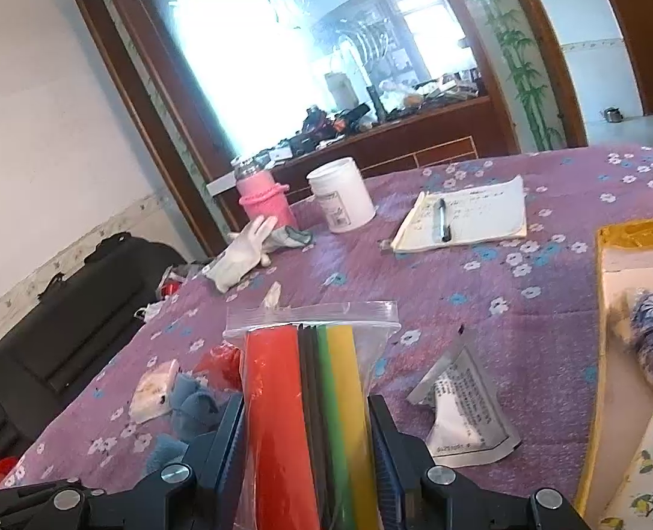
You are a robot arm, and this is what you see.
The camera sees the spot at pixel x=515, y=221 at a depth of 40.0 cm.
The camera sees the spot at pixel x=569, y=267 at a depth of 29.1 cm.
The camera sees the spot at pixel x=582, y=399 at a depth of 17.3 cm.
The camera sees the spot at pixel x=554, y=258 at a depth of 31.5 cm.
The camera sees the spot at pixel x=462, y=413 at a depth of 19.8 cm.
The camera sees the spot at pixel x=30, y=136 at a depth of 125.3 cm.
